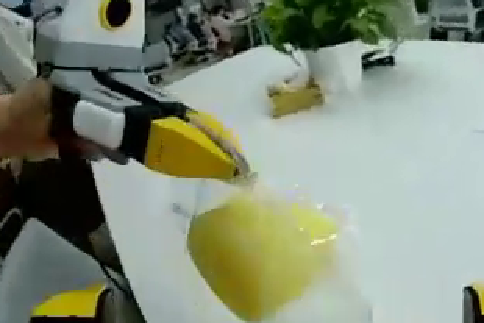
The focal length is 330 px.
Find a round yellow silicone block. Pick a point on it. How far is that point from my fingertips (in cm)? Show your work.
Where the fingertips would meet: pixel (314, 282), depth ≈ 12.8 cm
Round yellow silicone block: pixel (259, 250), depth ≈ 16.5 cm
Ahead = object depth - fingertip depth = 16.5 - 12.8 = 3.7 cm
Right of the fingertips ≈ -2.6 cm
Down from the fingertips ≈ -0.2 cm
Distance = sqrt(ahead^2 + right^2 + down^2) = sqrt(3.7^2 + (-2.6)^2 + (-0.2)^2) = 4.5 cm
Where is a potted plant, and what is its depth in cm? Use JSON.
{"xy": [333, 13], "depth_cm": 72.6}
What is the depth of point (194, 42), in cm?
528.1
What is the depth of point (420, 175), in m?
0.454
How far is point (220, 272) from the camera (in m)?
0.174
